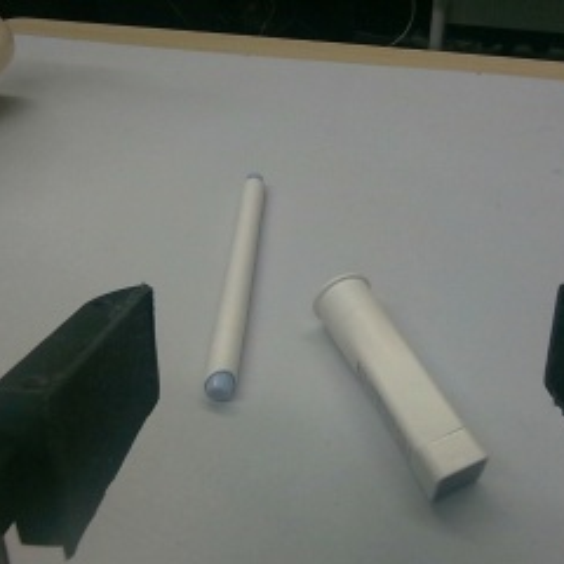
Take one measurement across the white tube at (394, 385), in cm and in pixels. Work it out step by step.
True size ≈ 2.0 cm
Edge pixels: (375, 397), (425, 367)
Size in the image = √((425 - 375)² + (397 - 367)²) = 58 px
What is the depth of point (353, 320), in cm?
19.2
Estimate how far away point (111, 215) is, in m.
0.291
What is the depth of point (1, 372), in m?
0.214
